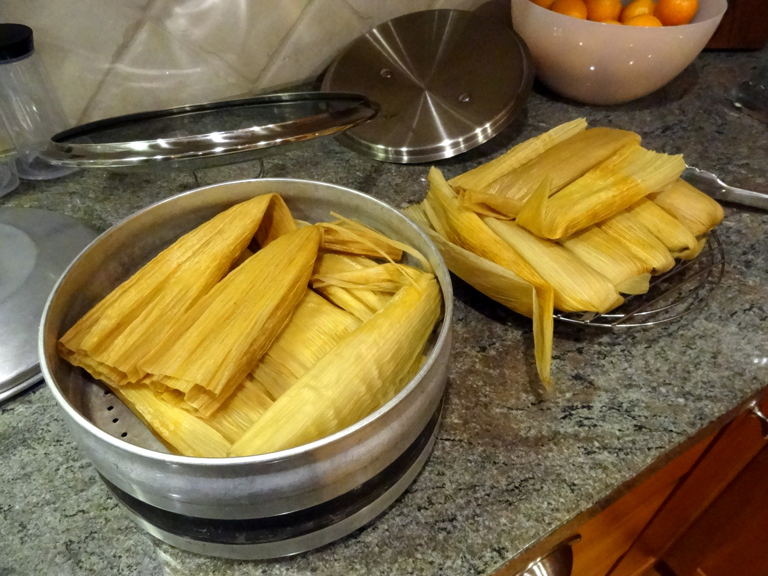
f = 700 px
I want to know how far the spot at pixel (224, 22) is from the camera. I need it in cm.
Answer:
Somewhere near 72.2 centimetres.
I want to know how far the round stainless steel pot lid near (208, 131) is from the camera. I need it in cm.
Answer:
Somewhere near 60.9 centimetres.
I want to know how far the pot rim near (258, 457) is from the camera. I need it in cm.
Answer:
Somewhere near 36.4 centimetres.
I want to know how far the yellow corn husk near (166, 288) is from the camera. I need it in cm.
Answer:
Somewhere near 47.7 centimetres.
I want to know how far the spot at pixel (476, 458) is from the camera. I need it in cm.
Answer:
Somewhere near 48.8 centimetres.
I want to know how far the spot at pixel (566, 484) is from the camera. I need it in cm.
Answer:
Somewhere near 47.6 centimetres.
